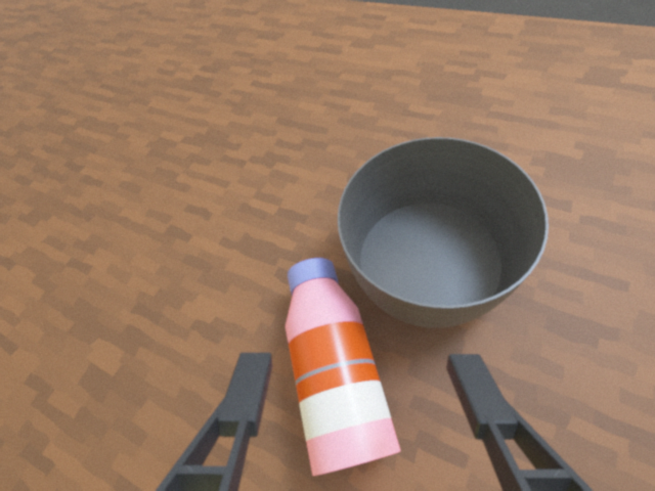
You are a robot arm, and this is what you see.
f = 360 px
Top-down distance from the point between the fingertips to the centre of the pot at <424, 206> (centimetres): 9.2
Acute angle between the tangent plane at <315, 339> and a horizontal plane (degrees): 9
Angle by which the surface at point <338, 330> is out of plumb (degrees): 67
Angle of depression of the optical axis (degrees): 60
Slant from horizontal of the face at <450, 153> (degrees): 89
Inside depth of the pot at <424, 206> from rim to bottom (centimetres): 5.8
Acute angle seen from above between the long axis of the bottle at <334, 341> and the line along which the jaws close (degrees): 76
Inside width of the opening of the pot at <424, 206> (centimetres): 10.4
